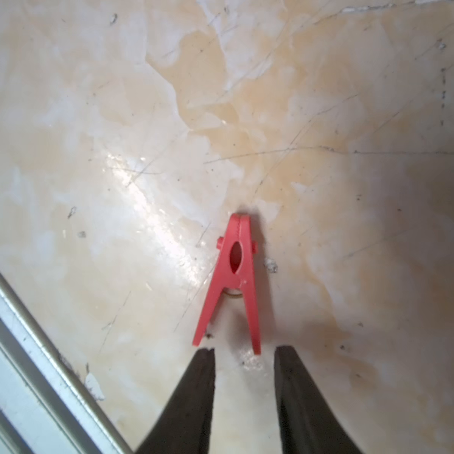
Moving forward 50 mm along where it's aimed, does the hand stay short of the red clothespin @ <233, 275>? (yes/no)
=> no
How should I move — left/right, up/down — so the gripper aims at the red clothespin @ <233, 275>? Answer in millimeters. A rough figure will do. Tell me briefly.
=> About 4 mm to the left and 25 mm up.
